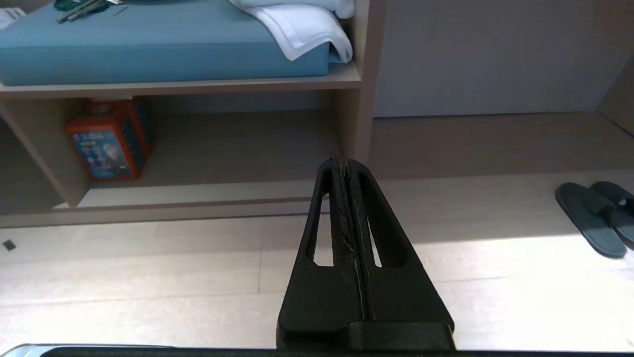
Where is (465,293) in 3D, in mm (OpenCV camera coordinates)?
(364, 286, 797)

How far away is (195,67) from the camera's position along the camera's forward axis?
2.249 ft

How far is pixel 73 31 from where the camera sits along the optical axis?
66.5 centimetres

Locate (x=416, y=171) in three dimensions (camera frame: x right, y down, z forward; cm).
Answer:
(34.1, -2.5, 112.9)

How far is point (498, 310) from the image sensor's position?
76.5 centimetres

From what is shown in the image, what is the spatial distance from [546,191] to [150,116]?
4.687 feet

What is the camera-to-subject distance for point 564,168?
45.09 inches

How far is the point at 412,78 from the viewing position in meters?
1.270

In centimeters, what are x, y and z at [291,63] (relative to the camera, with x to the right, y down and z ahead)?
(-6.1, -25.1, 69.3)

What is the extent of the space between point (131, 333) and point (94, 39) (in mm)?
636

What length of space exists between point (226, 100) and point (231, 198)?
49.0 cm

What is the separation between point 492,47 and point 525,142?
38.8cm

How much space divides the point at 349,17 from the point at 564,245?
86.4 centimetres

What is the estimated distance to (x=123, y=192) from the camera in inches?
37.04

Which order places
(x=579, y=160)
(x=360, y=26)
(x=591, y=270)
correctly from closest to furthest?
(x=360, y=26), (x=591, y=270), (x=579, y=160)

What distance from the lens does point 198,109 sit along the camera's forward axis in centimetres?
125.4

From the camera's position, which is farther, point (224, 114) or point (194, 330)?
point (224, 114)

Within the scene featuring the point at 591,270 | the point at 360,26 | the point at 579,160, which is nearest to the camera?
the point at 360,26

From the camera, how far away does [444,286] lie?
0.808m

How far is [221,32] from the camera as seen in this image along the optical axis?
670mm

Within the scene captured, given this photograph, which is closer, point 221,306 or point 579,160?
point 221,306

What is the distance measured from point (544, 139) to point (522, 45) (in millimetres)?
377

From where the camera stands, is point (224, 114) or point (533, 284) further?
point (224, 114)
